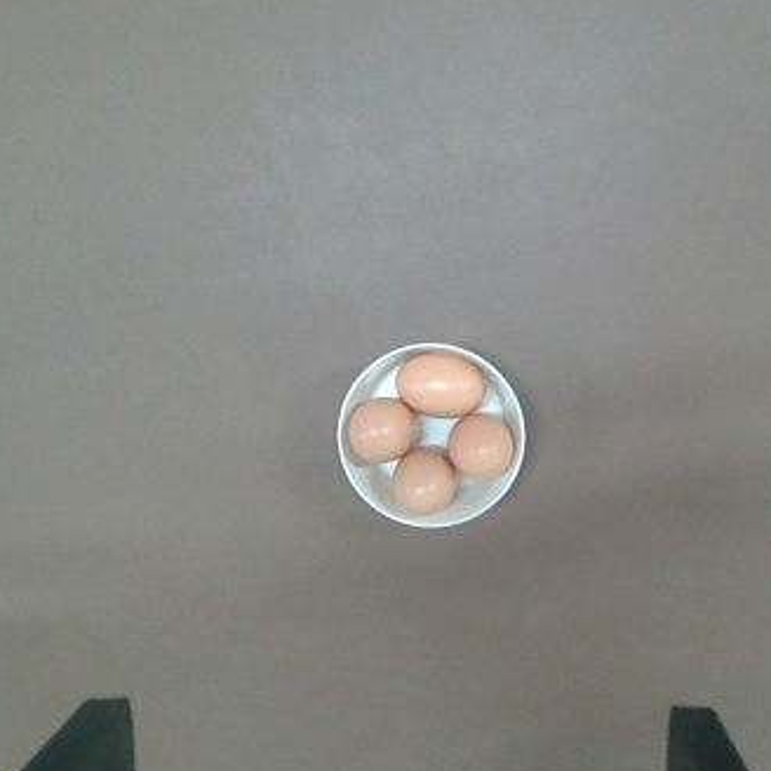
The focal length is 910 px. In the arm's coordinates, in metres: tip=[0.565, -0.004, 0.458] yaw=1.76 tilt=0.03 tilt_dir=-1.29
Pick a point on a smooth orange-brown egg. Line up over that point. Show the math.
Smooth orange-brown egg: at (480, 443)
Going straight down, the gripper lands at: (465, 409)
Gap right in the image ≈ 0.010 m
Gap up in the image ≈ -0.020 m
Image right, in the arm's axes = (cos(yaw), sin(yaw)) = (cos(1.76), sin(1.76)) = (-0.188, 0.982)
Image up, in the arm's axes = (-sin(yaw), cos(yaw)) = (-0.982, -0.188)
Move = gap right × image right + gap up × image up = 0.010 × (-0.188, 0.982) + (-0.020) × (-0.982, -0.188) = (0.018, 0.014) m
Goal = tip + move = (0.565, -0.004) + (0.018, 0.014) = (0.583, 0.010) m
Distance to move = √(0.018² + 0.014²) = 0.023 m
Lined up already (within 0.02 m)? 0.023 ≥ 0.02, so no
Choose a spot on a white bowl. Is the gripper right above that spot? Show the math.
White bowl: at (475, 497)
Going straight down, the gripper lands at: (465, 409)
Gap right in the image ≈ 0.007 m
Gap up in the image ≈ -0.056 m
Image right, in the arm's axes = (cos(yaw), sin(yaw)) = (cos(1.76), sin(1.76)) = (-0.188, 0.982)
Image up, in the arm's axes = (-sin(yaw), cos(yaw)) = (-0.982, -0.188)
Move = gap right × image right + gap up × image up = 0.007 × (-0.188, 0.982) + (-0.056) × (-0.982, -0.188) = (0.054, 0.017) m
Goal = tip + move = (0.565, -0.004) + (0.054, 0.017) = (0.619, 0.013) m
Distance to move = √(0.054² + 0.017²) = 0.057 m
Lined up (within 0.02 m)? 0.057 ≥ 0.02, so no
